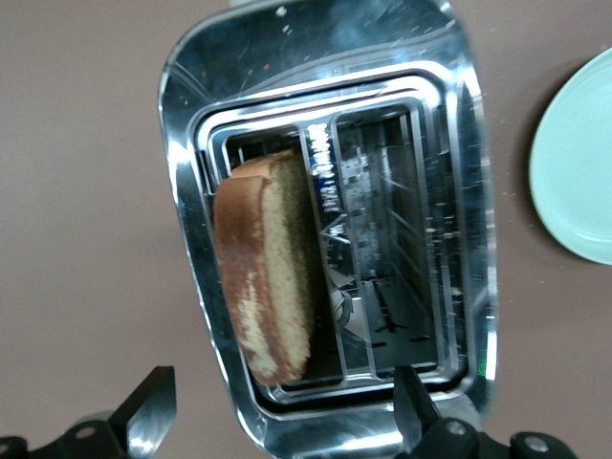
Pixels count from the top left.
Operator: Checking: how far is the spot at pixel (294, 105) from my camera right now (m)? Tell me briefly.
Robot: 0.166 meters or so.
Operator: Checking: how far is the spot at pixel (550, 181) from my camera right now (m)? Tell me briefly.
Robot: 0.338 meters or so.
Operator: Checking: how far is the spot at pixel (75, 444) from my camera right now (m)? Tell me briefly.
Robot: 0.098 meters or so.
